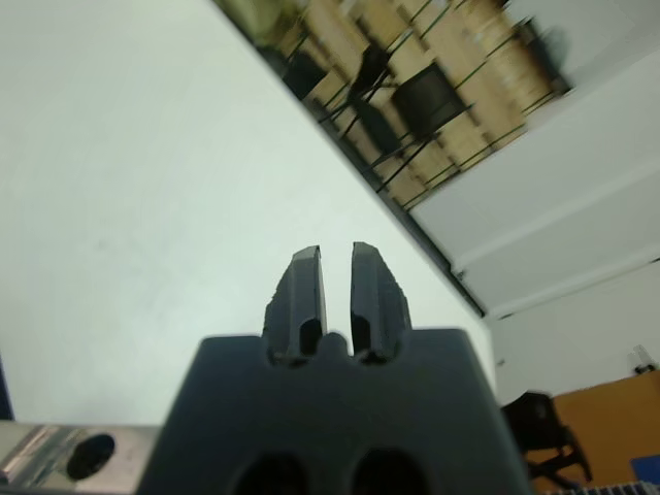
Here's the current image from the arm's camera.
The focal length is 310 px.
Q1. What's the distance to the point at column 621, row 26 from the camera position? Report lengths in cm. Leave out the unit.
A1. 192.6

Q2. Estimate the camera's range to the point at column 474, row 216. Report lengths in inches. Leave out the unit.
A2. 91.7

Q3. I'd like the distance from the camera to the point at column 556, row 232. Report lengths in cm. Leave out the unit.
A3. 215.6

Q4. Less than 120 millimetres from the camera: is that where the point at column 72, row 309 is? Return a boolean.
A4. false

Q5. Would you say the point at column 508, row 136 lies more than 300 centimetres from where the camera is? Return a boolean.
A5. false

